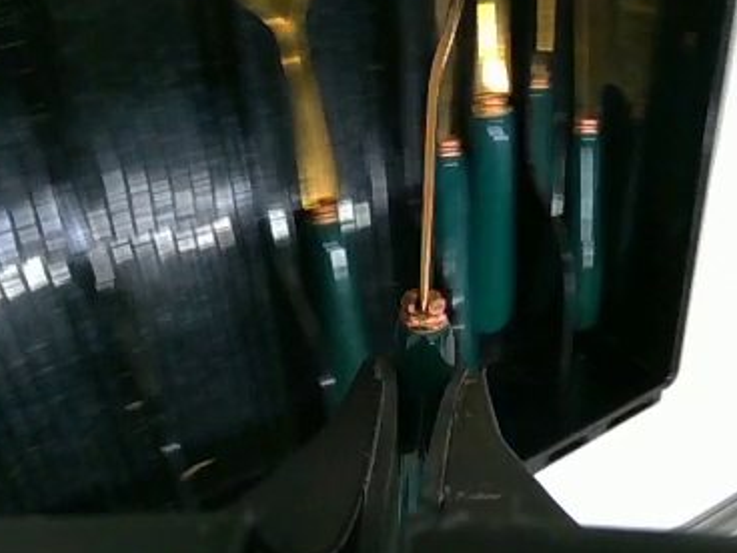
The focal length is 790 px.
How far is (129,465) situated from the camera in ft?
0.734

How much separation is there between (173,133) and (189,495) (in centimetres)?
11.1

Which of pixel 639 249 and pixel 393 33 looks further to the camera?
pixel 639 249

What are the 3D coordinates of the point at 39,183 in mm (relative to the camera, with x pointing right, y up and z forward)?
(-71, 20, 179)

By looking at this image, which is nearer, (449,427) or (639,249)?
(449,427)

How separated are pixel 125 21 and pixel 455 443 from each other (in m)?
0.122

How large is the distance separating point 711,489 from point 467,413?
1.366 ft

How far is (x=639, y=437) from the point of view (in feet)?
1.260

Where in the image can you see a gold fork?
[443,73]

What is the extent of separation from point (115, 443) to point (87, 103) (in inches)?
3.64

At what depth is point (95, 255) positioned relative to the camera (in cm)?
19.3

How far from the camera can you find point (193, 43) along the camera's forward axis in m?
0.181

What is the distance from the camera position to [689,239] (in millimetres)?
246

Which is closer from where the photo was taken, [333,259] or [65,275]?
[65,275]

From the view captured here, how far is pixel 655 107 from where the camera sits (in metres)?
0.242

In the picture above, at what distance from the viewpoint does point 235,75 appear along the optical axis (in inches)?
7.45

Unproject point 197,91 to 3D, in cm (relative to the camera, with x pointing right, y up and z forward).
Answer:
(-3.9, 4.3, 18.7)

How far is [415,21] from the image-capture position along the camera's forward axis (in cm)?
20.2
